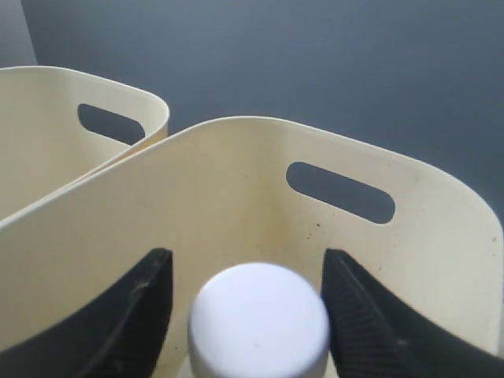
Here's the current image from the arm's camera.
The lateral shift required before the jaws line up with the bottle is 0.2 centimetres to the right.
